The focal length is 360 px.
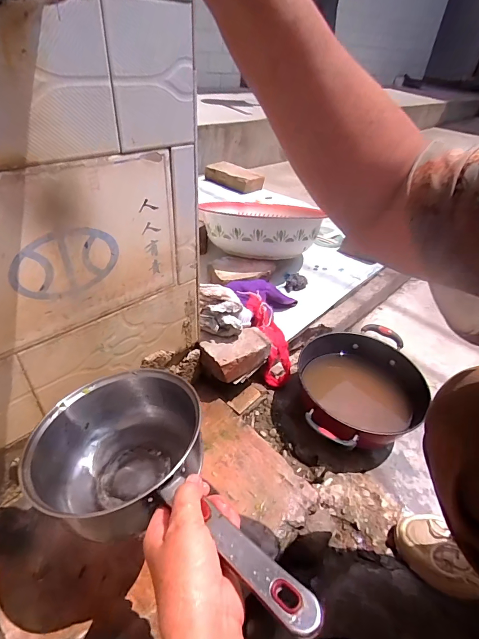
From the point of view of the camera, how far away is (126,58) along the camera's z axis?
358 mm

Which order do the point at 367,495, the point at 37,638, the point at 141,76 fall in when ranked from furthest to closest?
1. the point at 367,495
2. the point at 37,638
3. the point at 141,76

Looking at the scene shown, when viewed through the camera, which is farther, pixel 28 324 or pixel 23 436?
pixel 23 436

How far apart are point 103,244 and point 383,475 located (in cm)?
60.3

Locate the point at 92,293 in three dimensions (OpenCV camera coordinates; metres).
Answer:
(-0.196, -0.035, 0.476)

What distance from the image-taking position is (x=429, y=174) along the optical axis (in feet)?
0.836

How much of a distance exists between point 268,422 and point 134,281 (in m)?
0.403

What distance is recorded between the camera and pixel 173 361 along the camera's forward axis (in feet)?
2.211

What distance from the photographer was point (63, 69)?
0.327 metres

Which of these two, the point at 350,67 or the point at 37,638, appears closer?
the point at 350,67

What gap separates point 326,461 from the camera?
0.659 m

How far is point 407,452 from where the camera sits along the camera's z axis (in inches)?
27.12

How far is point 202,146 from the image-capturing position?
63.70 inches

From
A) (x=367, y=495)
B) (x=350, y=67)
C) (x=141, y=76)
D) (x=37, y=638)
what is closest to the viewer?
(x=350, y=67)

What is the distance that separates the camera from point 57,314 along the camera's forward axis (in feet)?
1.485

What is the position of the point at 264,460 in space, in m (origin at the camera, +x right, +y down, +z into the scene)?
(0.044, 0.247, 0.626)

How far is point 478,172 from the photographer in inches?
9.04

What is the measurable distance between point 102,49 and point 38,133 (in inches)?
3.97

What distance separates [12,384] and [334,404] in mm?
567

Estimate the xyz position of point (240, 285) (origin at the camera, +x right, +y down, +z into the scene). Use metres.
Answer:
(0.003, -0.076, 0.797)

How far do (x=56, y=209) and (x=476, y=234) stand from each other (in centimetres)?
39.8

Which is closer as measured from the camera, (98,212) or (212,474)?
(98,212)

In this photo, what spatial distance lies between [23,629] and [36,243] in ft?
1.508
